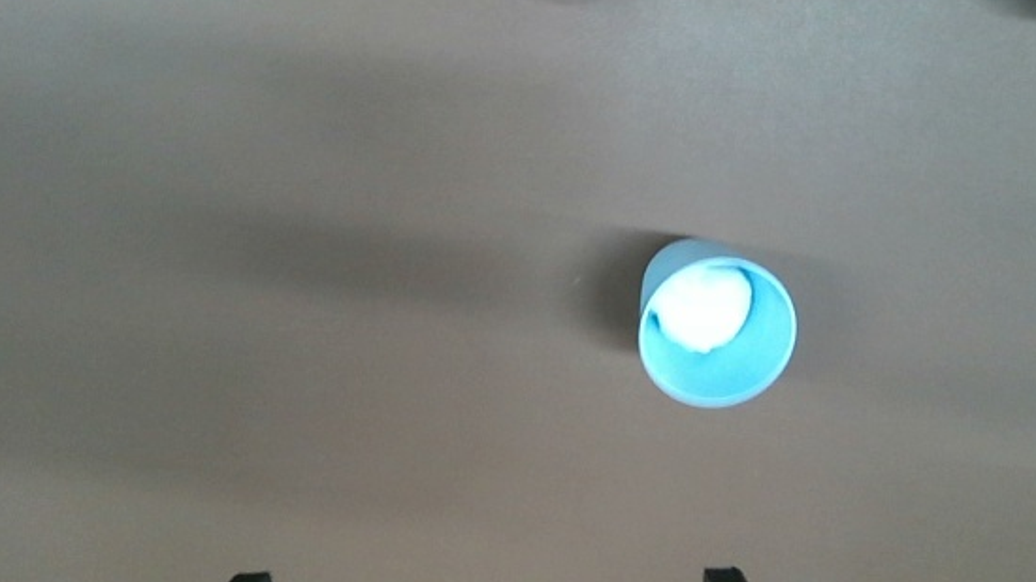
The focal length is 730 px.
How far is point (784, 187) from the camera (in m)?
0.408
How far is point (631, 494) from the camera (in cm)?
48.2
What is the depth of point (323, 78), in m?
0.396
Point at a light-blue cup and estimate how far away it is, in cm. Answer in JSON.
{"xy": [716, 377], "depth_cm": 39.0}
